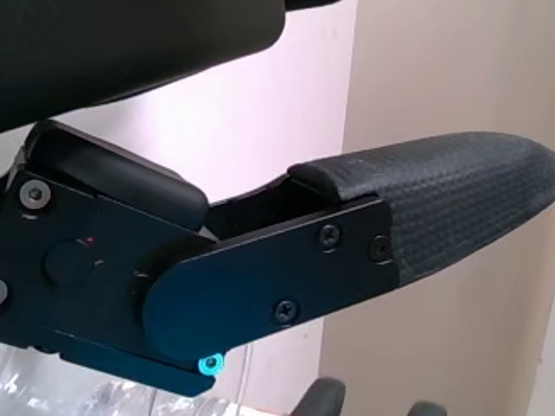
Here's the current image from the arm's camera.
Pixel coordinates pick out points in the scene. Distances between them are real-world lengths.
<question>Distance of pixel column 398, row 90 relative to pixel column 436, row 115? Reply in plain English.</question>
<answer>In the real scene, pixel column 436, row 115 and pixel column 398, row 90 are separated by 4.2 centimeters, point to point.</answer>
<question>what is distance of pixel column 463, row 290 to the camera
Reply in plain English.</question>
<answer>The range from the camera to pixel column 463, row 290 is 69.0 centimeters.</answer>
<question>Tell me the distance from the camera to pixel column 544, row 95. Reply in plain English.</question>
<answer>In this image, the depth of pixel column 544, row 95 is roughly 60.5 centimeters.</answer>
